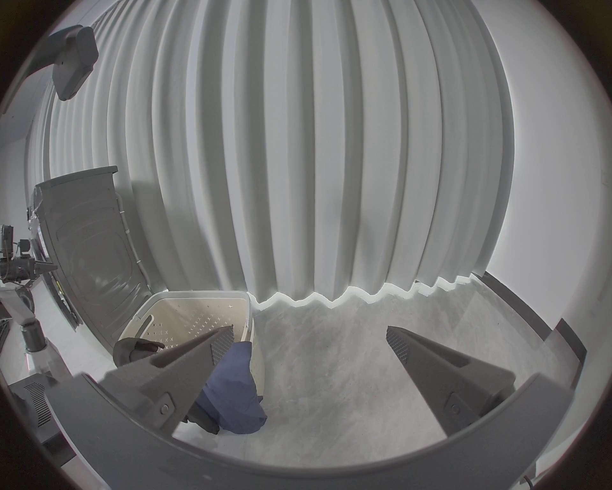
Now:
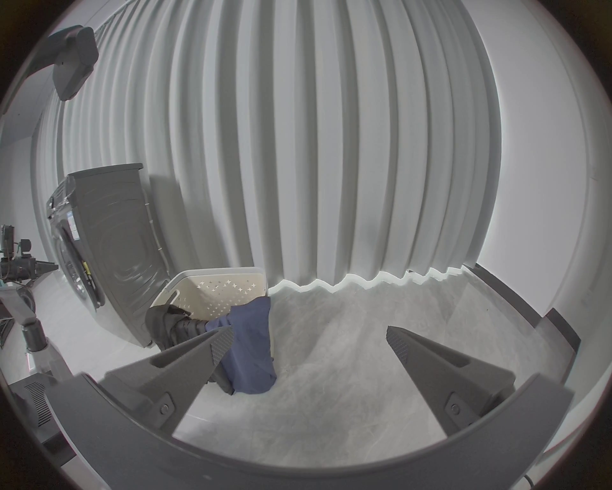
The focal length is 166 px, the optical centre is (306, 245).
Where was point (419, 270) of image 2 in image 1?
[427, 281]
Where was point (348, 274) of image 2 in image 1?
[350, 287]
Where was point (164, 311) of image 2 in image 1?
[131, 348]
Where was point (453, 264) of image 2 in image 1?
[462, 272]
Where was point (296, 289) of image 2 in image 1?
[291, 304]
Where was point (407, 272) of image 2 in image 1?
[414, 283]
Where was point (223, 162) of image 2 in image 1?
[204, 161]
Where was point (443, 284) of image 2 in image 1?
[451, 294]
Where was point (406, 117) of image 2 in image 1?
[418, 109]
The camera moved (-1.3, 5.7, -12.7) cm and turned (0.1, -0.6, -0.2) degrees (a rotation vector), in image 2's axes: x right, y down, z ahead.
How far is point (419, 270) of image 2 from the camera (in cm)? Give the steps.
Same point in image 1: (427, 281)
Lens distortion: too large to triangulate
Depth by eye ~ 101.3 cm
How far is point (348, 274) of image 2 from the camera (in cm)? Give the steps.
Same point in image 1: (350, 287)
Lens distortion: small
Without the rotation = (350, 287) rotated by (-0.1, 0.6, 0.2) degrees = (352, 288)
Disparity in y = 288 - 274 = 14 px
Pixels from centre = 288 - 245 = 43 px
Depth = (focal length * move down - pixels from centre * move ahead) / disparity = (166 * 5.7 - 43 * (-12.7)) / 14 = (946.2 - (-546.1)) / 14 = 1492.3 / 14 = 106.6 cm
